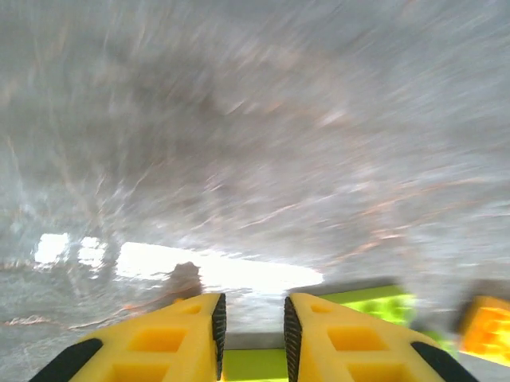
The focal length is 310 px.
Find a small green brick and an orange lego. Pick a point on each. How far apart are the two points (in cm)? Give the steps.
Small green brick: at (386, 302), depth ≈ 16.3 cm
Orange lego: at (486, 325), depth ≈ 17.8 cm
Difference in the image plane ≈ 6.7 cm
Depth difference = 17.8 − 16.3 = 1.5 cm
Total distance = √(difference in the image plane² + depth difference²) = √(6.7² + 1.5²) = 6.9 cm
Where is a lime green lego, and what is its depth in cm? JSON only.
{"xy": [264, 365], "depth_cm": 15.4}
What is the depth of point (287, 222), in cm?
14.5
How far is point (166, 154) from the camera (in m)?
0.124
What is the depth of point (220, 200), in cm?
13.5
